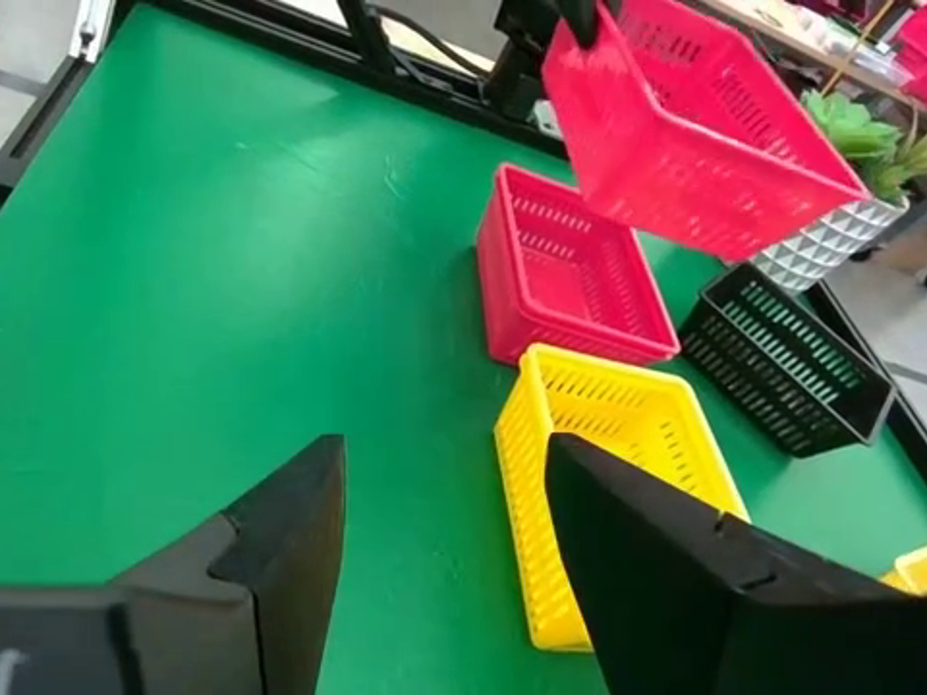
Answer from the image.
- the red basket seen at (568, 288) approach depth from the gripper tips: 36.6 cm
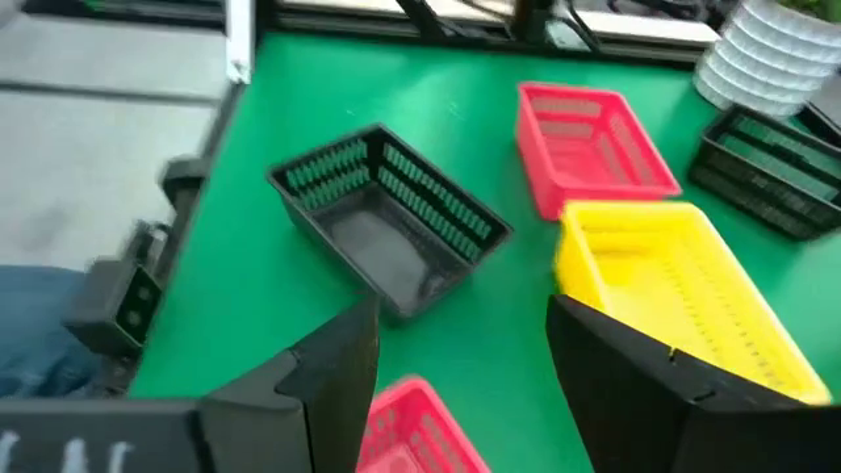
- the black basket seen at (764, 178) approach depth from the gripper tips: 28.8 cm
